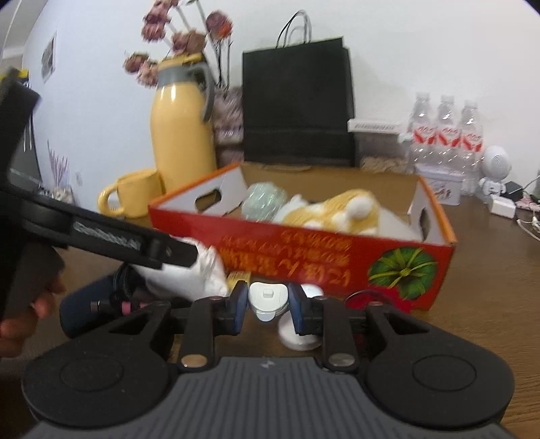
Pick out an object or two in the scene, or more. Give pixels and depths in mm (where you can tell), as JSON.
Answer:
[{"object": "small white heart-shaped cap", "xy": [268, 301], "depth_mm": 125}, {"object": "braided cable", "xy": [125, 280]}, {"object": "red cardboard box", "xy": [304, 250], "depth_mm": 215}, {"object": "brown table", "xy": [489, 270]}]

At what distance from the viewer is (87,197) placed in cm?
128.7

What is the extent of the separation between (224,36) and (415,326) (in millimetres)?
521

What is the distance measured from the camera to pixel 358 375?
0.168ft

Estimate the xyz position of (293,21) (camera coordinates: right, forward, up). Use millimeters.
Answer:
(63, 492, 530)

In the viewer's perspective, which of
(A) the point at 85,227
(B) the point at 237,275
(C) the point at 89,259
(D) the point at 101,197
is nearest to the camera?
(A) the point at 85,227

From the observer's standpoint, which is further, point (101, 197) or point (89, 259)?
point (101, 197)

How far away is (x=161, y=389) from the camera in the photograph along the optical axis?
0.042m

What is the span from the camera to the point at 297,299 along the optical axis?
10.7 cm

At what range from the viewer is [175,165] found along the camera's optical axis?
48.5cm

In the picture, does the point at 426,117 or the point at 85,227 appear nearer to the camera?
the point at 85,227

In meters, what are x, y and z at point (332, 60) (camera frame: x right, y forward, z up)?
(0.127, 0.415, 0.330)

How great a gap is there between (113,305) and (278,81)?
1.711 ft

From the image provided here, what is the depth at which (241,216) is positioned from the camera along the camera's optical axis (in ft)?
1.357

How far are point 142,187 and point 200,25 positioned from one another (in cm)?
57.2

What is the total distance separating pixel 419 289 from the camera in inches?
7.19

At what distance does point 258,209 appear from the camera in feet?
1.211

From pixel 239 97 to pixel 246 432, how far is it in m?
0.630
